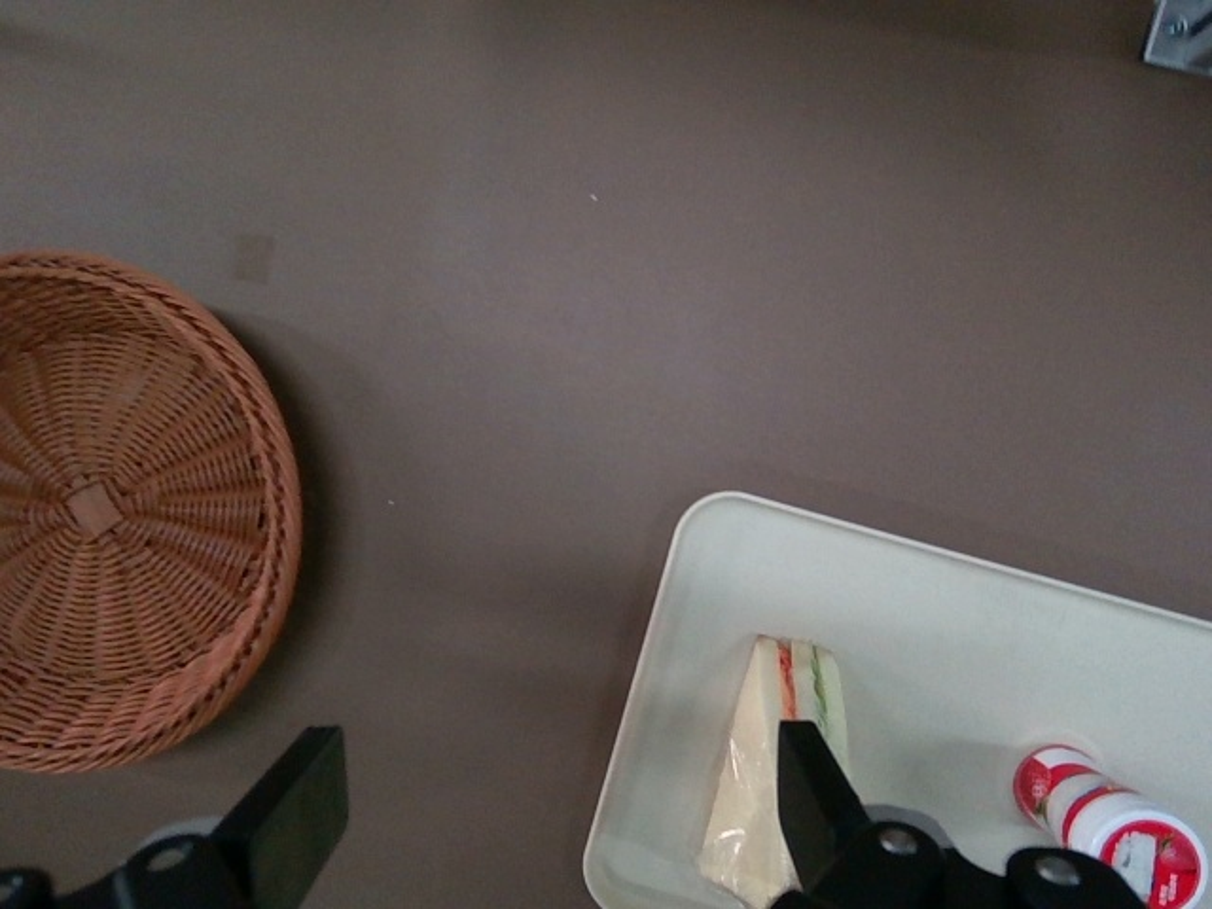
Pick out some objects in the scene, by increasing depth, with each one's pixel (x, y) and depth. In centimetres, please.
1. red and white bottle: [1063, 790], 38.5 cm
2. white plastic tray: [953, 667], 42.7 cm
3. wrapped sandwich: [743, 851], 43.5 cm
4. brown wicker basket: [150, 500], 44.7 cm

